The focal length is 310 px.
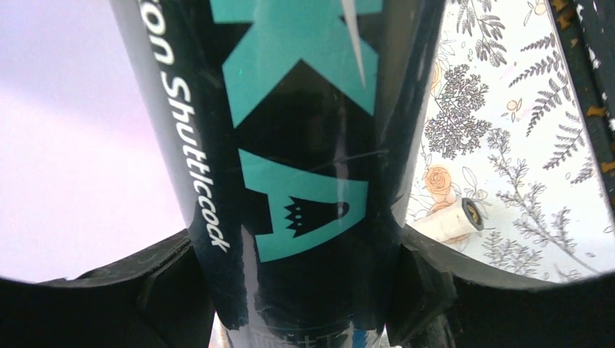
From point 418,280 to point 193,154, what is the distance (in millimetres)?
67

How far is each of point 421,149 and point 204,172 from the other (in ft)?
0.93

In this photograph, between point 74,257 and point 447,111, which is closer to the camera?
point 447,111

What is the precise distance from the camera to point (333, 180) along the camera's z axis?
6.6 cm

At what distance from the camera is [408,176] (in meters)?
0.08

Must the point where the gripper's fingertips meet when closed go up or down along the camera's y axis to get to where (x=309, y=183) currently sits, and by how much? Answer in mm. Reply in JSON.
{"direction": "up", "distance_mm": 17}

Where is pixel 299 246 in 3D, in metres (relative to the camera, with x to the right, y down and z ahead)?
(-0.002, 0.016, 0.073)

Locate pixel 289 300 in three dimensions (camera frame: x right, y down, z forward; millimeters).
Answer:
(-5, 32, 82)

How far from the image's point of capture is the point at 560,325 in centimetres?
4.3

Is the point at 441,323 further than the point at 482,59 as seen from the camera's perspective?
No

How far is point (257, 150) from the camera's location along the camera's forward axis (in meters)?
0.06

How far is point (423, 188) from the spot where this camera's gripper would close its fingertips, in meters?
0.20

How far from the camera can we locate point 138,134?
704 millimetres

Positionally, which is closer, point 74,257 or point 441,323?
point 441,323

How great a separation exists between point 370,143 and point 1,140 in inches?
29.26

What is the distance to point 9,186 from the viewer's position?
545 millimetres

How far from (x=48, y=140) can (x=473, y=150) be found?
722 millimetres

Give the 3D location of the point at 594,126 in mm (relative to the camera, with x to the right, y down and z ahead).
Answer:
(201, -36, 217)

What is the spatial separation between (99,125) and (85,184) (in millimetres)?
130

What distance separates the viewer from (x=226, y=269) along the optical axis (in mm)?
81

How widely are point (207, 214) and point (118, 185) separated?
69.8cm

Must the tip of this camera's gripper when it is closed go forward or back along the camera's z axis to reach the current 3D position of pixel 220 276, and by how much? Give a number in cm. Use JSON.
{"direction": "back", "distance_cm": 6.5}

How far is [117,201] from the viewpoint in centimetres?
65.0

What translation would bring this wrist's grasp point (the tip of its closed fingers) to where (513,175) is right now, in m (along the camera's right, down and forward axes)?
(0.171, -0.021, 0.105)

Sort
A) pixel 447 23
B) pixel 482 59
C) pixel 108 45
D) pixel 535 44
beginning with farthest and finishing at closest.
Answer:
pixel 108 45, pixel 447 23, pixel 482 59, pixel 535 44

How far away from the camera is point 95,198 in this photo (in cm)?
62.6

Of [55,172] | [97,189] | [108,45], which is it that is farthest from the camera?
[108,45]
